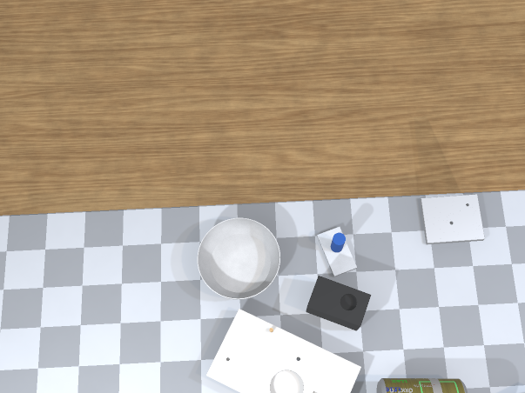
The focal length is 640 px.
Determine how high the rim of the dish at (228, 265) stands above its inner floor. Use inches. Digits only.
1.3

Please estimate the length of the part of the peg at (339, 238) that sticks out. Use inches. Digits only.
1.9

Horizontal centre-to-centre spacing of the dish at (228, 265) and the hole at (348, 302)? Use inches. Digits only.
6.5

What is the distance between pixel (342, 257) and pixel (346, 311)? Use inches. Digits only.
3.7

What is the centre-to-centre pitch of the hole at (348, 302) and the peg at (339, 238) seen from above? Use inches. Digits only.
3.5

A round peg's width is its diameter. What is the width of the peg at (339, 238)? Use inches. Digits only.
0.7

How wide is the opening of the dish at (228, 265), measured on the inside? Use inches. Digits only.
4.5

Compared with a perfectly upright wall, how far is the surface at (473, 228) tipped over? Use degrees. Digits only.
90

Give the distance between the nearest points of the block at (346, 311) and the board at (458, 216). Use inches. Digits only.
4.8

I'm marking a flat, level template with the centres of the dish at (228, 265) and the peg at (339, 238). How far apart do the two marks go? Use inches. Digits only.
5.6

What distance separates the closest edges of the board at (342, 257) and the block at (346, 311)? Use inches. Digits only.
0.6

